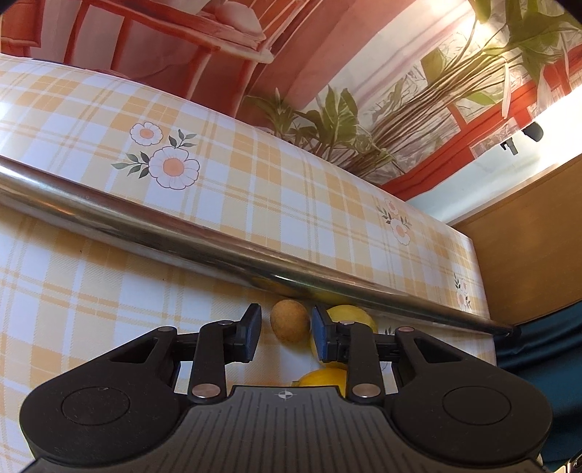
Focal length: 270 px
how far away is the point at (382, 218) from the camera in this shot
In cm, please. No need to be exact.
Its depth is about 31 cm.
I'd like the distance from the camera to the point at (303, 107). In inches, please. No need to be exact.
Estimated at 20 in.
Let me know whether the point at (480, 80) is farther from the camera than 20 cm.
Yes.
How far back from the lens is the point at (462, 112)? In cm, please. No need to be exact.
It's roughly 43 cm from the lens.
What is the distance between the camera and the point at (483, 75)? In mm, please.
339 mm or so.
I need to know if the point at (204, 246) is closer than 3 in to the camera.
No.
